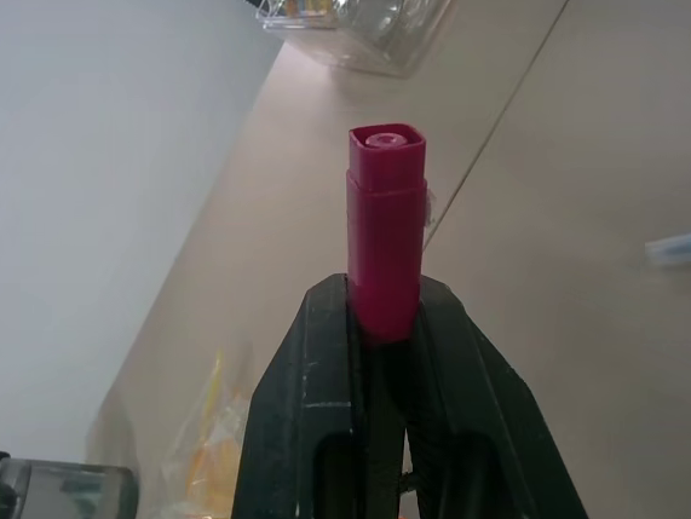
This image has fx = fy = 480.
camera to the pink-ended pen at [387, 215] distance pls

6.7 centimetres

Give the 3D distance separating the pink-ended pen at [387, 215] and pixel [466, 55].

29.4 centimetres

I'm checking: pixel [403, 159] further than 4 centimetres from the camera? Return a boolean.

true

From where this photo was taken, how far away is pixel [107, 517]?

43.5 centimetres

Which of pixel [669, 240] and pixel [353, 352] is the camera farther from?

pixel [669, 240]

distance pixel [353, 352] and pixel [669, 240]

17.0 centimetres

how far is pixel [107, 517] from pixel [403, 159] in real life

50.3 centimetres

